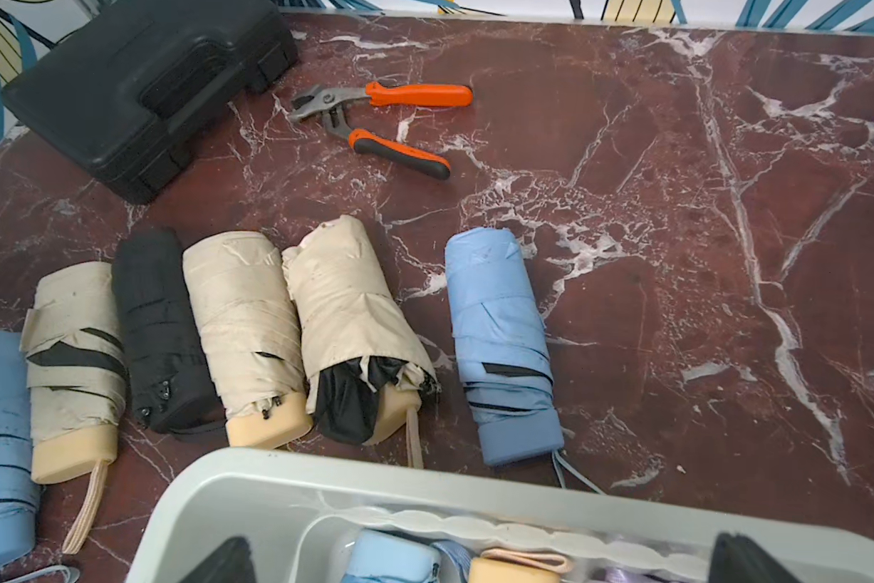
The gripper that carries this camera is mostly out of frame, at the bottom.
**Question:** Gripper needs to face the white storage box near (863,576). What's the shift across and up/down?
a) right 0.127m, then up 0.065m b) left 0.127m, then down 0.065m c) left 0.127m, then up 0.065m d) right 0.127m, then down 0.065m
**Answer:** d) right 0.127m, then down 0.065m

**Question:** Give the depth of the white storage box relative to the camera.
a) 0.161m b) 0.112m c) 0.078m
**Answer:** a) 0.161m

